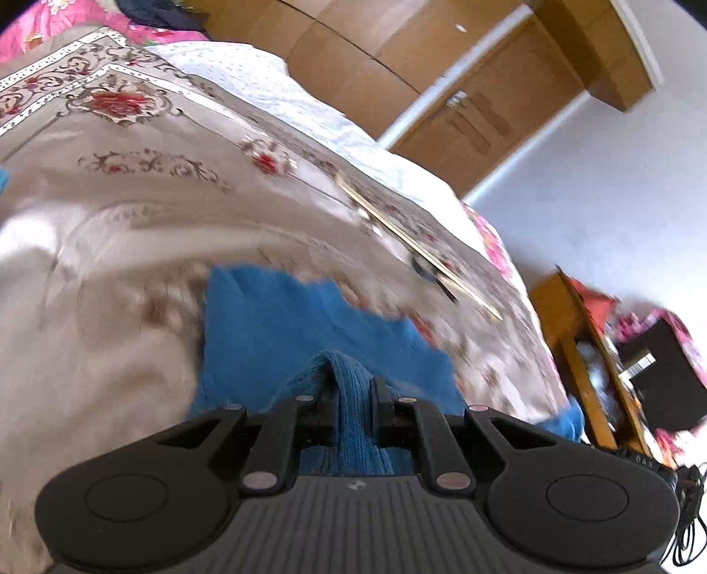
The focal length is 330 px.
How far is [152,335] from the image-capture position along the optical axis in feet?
0.684

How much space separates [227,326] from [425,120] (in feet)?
8.879

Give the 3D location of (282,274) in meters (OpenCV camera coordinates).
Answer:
(-0.072, -0.031, 0.315)

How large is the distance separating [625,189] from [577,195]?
1.378 ft

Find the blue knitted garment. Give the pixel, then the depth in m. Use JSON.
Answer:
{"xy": [283, 327], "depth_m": 0.277}

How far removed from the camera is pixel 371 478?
0.199 feet

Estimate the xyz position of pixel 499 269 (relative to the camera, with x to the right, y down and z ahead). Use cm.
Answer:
(49.7, -12.8, 106.2)

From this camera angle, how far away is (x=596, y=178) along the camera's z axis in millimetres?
1867

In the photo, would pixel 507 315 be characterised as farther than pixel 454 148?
No

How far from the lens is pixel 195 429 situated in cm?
8.0

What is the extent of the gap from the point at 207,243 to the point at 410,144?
104.36 inches

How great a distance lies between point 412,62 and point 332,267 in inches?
75.11

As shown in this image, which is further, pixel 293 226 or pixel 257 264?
pixel 293 226

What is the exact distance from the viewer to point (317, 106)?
0.839 metres

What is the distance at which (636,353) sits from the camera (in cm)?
111.8

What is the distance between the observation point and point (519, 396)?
539mm

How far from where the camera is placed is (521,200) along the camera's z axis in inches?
96.48

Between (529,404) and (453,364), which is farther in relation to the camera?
(529,404)

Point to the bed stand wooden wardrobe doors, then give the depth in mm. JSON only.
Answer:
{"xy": [354, 58], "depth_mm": 1561}
